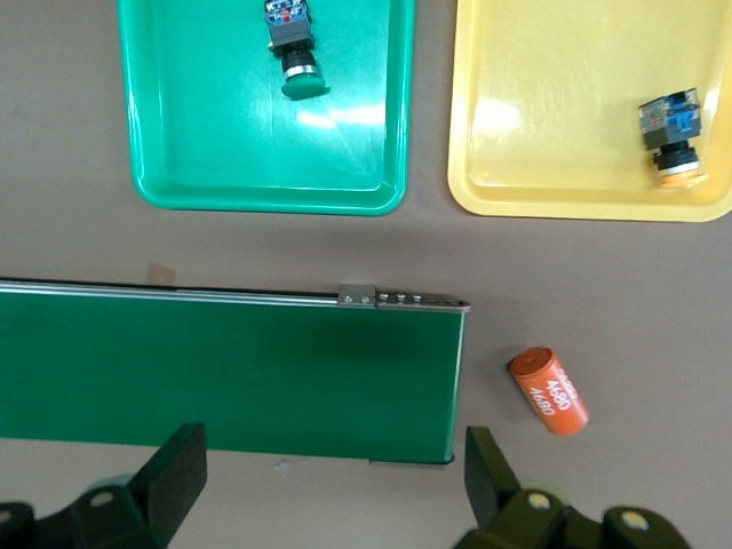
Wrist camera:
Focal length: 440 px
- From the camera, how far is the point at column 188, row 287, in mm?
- About 457 millimetres
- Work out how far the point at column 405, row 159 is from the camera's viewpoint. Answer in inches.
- About 15.6 inches
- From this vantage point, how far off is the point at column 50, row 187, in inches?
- About 17.2 inches
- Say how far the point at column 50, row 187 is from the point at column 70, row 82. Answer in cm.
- About 10.2 centimetres
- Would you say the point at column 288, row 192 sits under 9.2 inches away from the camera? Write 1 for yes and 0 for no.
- 0
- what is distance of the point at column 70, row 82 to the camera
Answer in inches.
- About 16.2 inches
